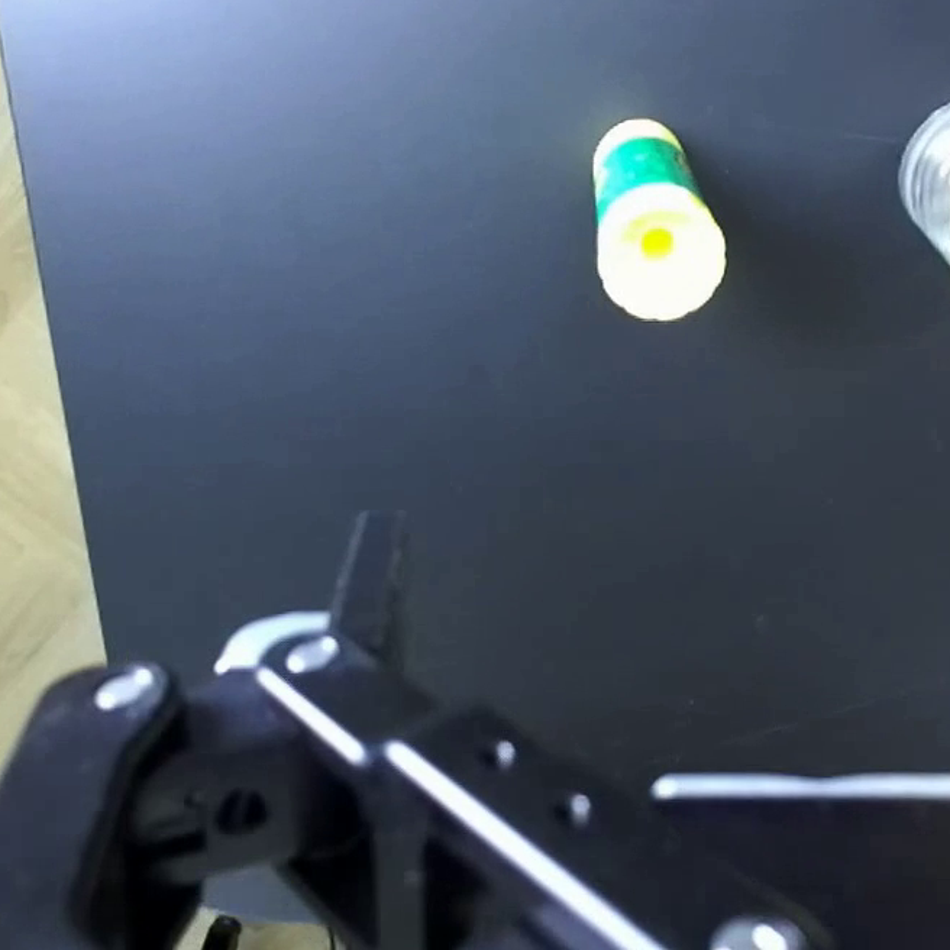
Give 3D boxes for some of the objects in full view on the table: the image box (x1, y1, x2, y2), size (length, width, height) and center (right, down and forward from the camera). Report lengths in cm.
green thread spool: [594, 119, 726, 321], [3.4, 3.0, 11.6], [5.0, -8.2, 31.0] cm

